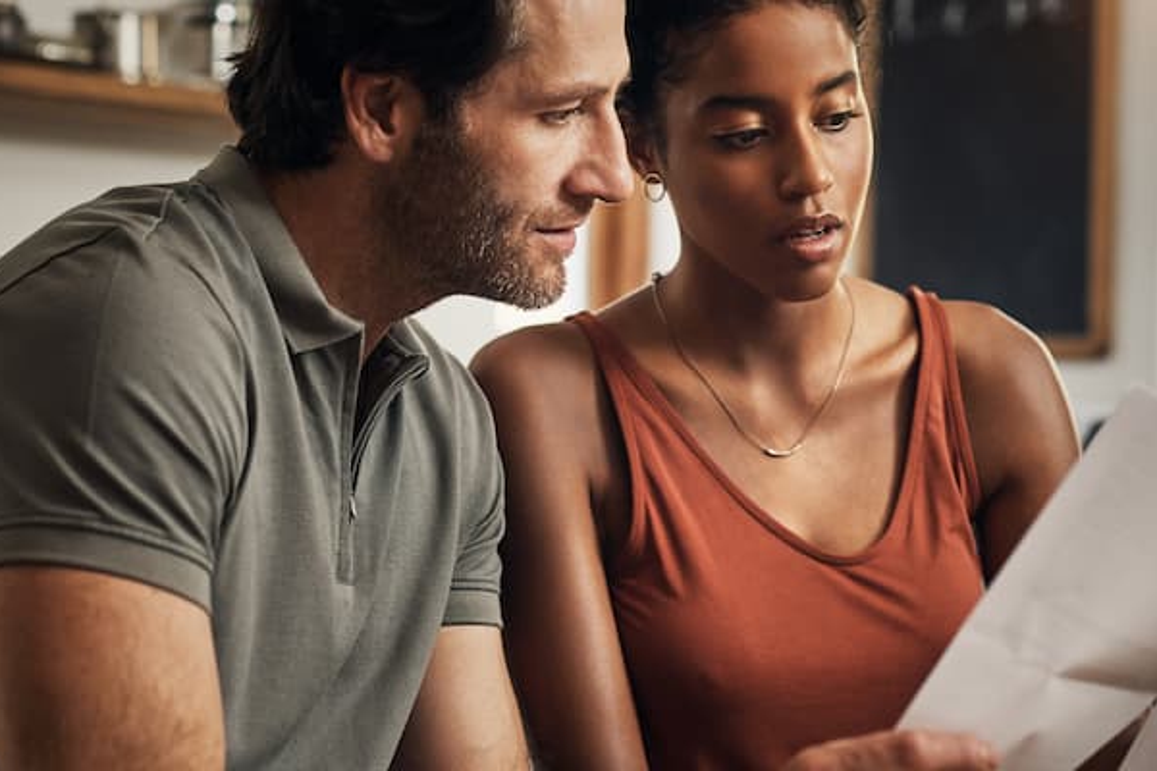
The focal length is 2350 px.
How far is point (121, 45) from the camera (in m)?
2.990
